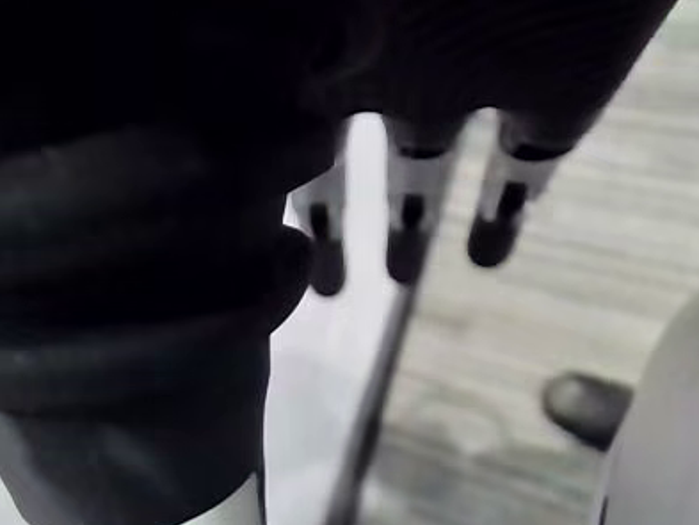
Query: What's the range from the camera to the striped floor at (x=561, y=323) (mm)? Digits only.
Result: 593
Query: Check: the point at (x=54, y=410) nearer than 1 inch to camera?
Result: no
